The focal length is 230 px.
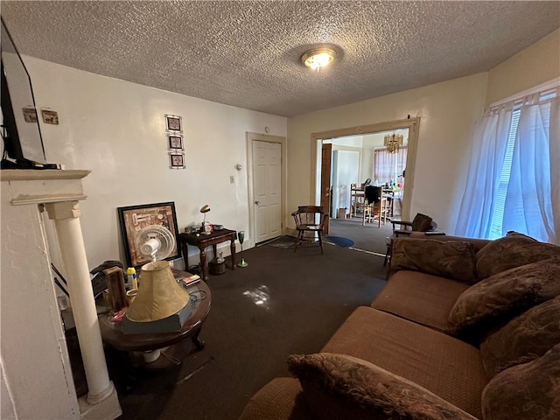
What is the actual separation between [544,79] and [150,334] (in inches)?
137

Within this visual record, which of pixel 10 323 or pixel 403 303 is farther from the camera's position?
pixel 403 303

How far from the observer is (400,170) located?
285 inches

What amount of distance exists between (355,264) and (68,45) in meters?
3.93

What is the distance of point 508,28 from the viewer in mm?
1785

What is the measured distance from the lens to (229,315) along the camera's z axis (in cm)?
230

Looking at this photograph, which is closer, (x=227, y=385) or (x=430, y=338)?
(x=430, y=338)

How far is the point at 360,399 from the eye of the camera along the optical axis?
57 centimetres

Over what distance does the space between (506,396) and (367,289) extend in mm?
2074

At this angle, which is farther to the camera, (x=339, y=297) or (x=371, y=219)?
(x=371, y=219)

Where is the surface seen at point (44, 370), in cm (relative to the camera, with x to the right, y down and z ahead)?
(-108, 74, 105)

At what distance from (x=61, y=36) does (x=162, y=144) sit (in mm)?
1310

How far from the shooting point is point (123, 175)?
8.82ft

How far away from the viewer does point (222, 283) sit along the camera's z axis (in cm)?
296

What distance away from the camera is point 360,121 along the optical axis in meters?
3.73

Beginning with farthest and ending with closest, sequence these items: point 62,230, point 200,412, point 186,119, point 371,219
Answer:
point 371,219, point 186,119, point 200,412, point 62,230

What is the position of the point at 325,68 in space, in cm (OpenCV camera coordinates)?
(49, -150, 244)

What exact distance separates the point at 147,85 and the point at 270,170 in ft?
7.73

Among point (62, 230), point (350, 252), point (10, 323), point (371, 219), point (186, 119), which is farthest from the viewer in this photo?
point (371, 219)

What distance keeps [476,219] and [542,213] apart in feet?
2.52

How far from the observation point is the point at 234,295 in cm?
266

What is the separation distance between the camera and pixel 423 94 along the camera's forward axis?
308cm

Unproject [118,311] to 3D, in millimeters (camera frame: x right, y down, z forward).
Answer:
(-1064, 672, 1514)
